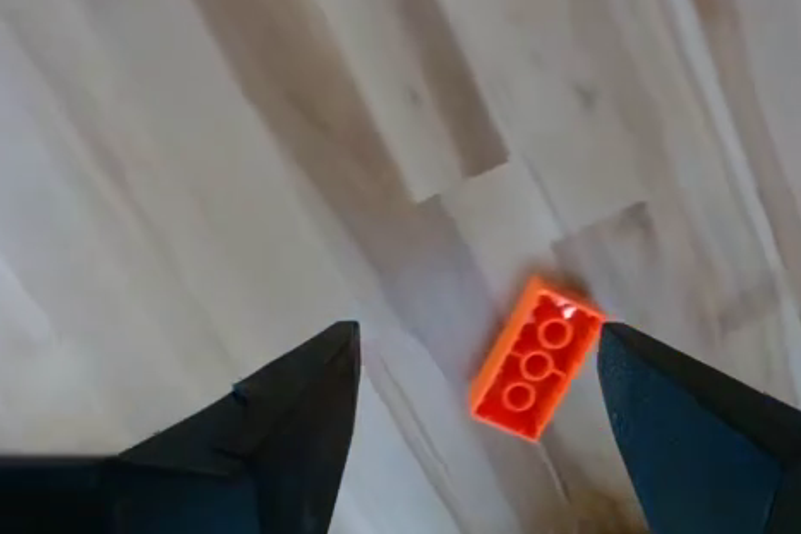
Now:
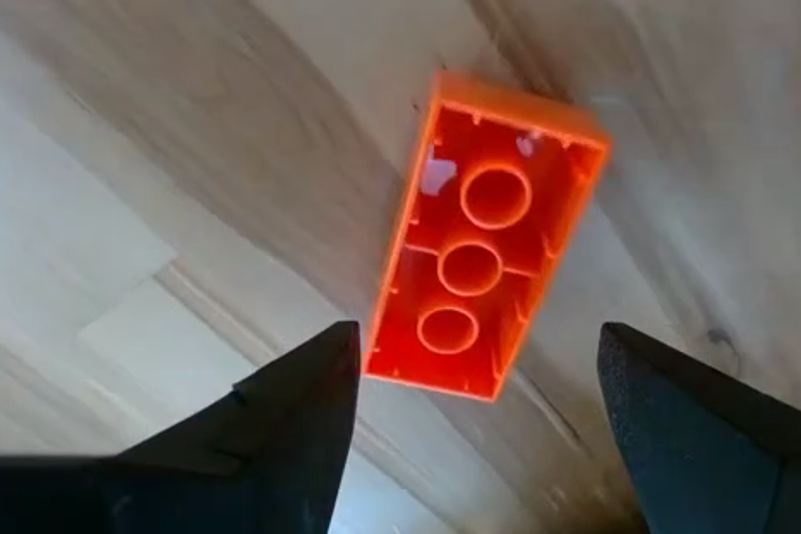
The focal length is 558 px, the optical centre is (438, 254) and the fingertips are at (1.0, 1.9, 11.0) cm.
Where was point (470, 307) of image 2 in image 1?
[533, 386]
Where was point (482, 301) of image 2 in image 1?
[538, 384]
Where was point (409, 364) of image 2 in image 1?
[496, 413]
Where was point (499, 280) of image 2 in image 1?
[548, 375]
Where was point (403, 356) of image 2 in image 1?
[495, 408]
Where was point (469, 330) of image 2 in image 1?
[529, 398]
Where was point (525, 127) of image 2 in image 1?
[569, 304]
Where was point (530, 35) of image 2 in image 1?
[576, 266]
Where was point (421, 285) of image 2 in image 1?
[508, 371]
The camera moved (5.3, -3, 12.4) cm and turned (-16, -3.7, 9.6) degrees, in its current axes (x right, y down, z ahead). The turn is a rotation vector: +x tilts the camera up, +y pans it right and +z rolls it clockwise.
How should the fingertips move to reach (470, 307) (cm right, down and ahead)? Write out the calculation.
Match in image 1: (533, 386)
Lens distortion: small
With the camera's turn undone = (533, 386) rotated by (16, 3.7, -9.6) degrees = (576, 209)
Shift in x = 576 - 470 = 106 px
Pixels from centre = 576 - 438 = 138 px
Depth = (focal length · move right - pixels from centre · move ahead) / shift = (558 · 5.3 - 138 · 12.4) / 106 = (2957.4 - 1711.2) / 106 = 1246.2 / 106 = 11.8 cm
Right of the camera = (x - centre x) · depth / focal length = (470 - 438) · 11.8 / 558 = 0.7 cm
Down from the camera = (y - centre y) · depth / focal length = (307 - 254) · 11.8 / 558 = 1.1 cm
From the fingertips = (right, down, depth) - fingertips = (0.7, 1.1, 11.8) - (1.0, 1.9, 11.0) = (-0.3, -0.8, 0.8) cm
Would the fingertips close on that exact spot? maybe
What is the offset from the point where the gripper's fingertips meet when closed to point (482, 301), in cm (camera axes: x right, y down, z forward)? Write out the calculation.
Match in image 1: (538, 384)
Lens distortion: small
With the camera's turn undone = (538, 384) rotated by (16, 3.7, -9.6) degrees = (580, 206)
Shift in x = 580 - 482 = 98 px
Pixels from centre = 580 - 438 = 142 px
Depth = (focal length · move right - pixels from centre · move ahead) / shift = (558 · 5.3 - 142 · 12.4) / 98 = (2957.4 - 1760.8) / 98 = 1196.6 / 98 = 12.2 cm
Right of the camera = (x - centre x) · depth / focal length = (482 - 438) · 12.2 / 558 = 1.0 cm
Down from the camera = (y - centre y) · depth / focal length = (301 - 254) · 12.2 / 558 = 1.0 cm
From the fingertips = (right, down, depth) - fingertips = (1.0, 1.0, 12.2) - (1.0, 1.9, 11.0) = (0.0, -0.9, 1.2) cm
Would the fingertips close on that exact spot? maybe
